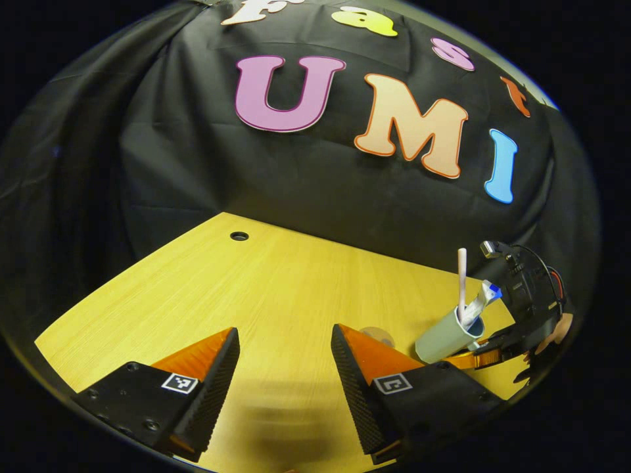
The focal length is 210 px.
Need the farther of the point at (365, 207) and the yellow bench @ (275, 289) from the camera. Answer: The point at (365, 207)
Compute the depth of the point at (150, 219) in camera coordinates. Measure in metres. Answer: 0.548 metres
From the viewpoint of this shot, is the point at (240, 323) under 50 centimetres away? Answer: Yes
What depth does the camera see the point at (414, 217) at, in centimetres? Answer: 63.1 centimetres
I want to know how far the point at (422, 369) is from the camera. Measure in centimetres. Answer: 7.5 centimetres
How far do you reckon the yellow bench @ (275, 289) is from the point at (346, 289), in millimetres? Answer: 169 millimetres
